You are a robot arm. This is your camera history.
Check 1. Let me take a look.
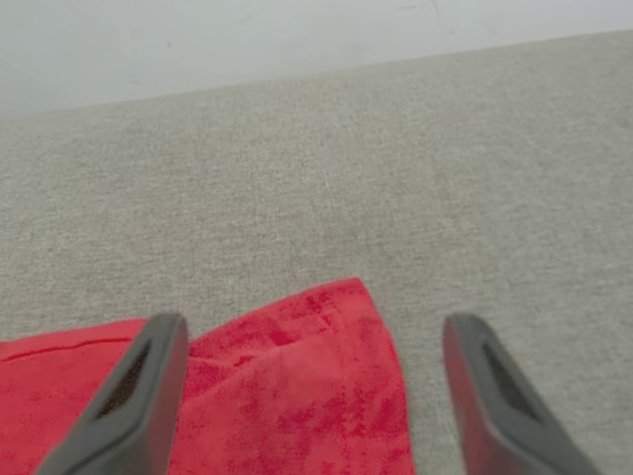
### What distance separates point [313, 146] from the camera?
0.310 meters

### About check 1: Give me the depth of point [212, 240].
0.253 meters

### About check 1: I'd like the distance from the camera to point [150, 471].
0.080 meters

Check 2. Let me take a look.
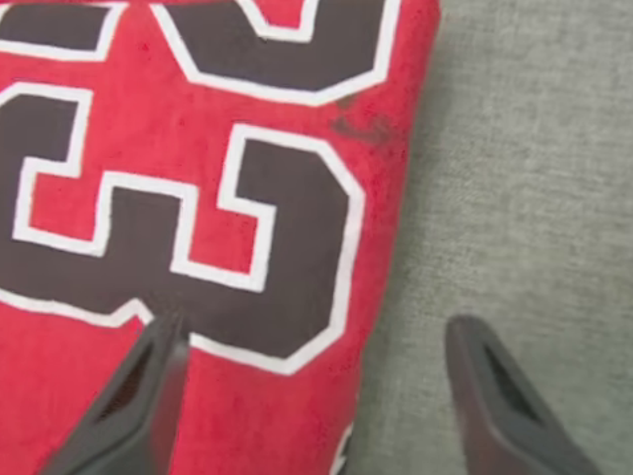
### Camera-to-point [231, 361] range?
0.121 meters

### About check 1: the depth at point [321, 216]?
0.260 meters

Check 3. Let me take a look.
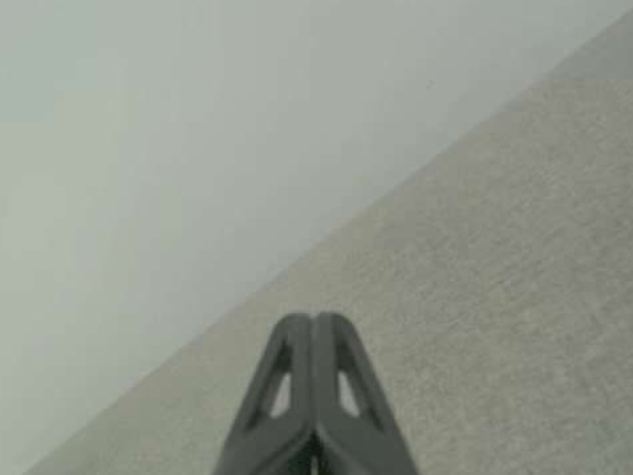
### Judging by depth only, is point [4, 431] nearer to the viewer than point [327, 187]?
no

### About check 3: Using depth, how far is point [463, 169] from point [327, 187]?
0.280 meters

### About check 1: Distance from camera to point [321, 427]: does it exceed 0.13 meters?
yes

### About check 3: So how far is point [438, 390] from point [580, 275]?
0.072 meters

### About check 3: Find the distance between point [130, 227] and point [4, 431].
0.374 meters

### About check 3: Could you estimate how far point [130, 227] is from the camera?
0.685 meters

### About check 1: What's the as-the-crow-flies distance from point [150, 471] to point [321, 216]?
0.185 meters

